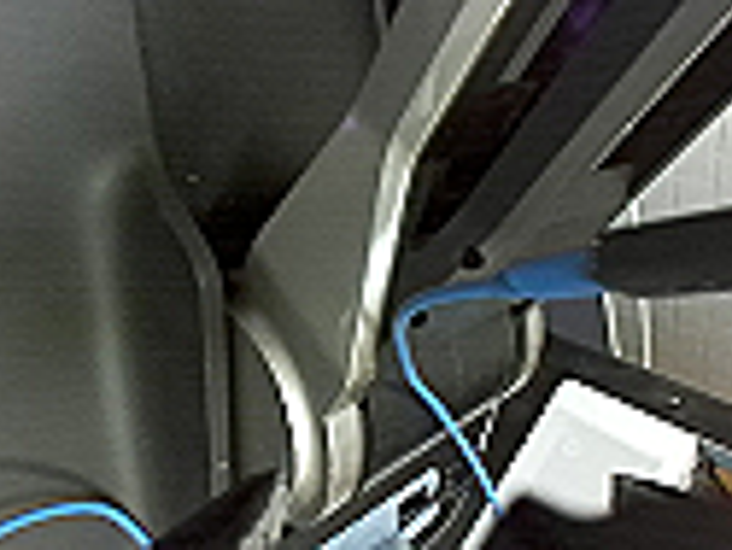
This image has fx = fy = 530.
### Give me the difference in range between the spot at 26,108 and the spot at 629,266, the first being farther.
about 10.5 centimeters

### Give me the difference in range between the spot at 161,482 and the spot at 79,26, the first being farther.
about 4.8 centimeters

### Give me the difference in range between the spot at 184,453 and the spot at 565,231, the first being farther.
about 3.4 centimeters

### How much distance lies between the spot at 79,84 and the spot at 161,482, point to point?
about 18.4 centimeters

